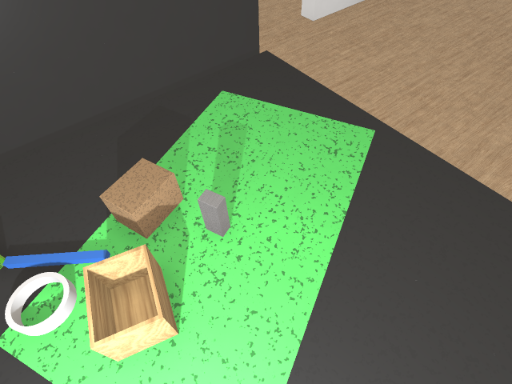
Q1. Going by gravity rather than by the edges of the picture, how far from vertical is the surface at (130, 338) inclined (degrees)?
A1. 0 deg

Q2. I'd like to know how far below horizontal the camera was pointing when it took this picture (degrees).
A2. 52 deg

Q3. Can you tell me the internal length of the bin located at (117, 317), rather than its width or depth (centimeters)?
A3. 10.4 cm

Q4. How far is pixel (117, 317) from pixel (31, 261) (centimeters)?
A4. 19.2 cm

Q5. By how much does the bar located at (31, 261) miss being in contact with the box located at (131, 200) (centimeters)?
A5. 5.5 cm

